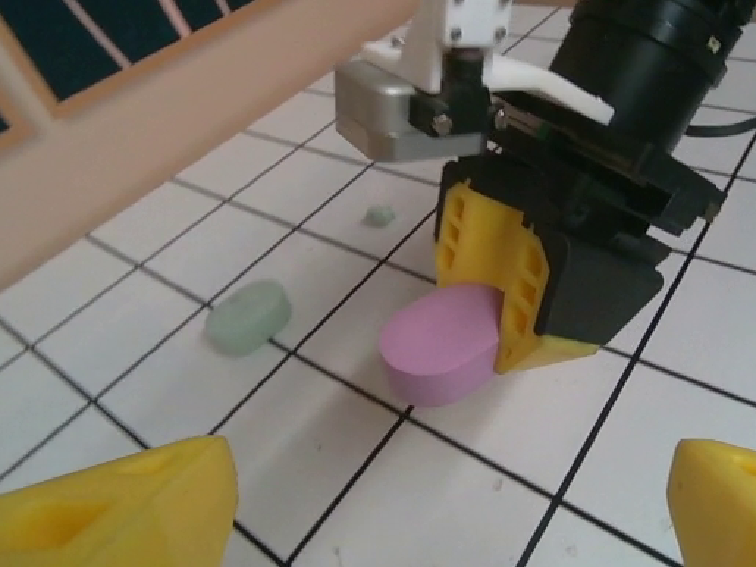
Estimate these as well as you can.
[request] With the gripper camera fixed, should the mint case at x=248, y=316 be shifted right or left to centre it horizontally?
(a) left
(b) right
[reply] b
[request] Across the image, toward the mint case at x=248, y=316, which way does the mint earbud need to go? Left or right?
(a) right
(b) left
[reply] b
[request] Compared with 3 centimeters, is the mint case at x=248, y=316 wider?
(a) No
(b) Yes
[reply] b
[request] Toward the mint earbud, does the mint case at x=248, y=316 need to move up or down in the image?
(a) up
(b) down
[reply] a
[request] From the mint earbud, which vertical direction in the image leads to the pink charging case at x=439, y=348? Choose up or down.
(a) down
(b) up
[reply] a
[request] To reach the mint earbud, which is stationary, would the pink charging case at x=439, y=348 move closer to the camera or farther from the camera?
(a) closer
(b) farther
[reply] b
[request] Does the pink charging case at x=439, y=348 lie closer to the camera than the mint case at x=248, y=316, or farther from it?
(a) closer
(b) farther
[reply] a
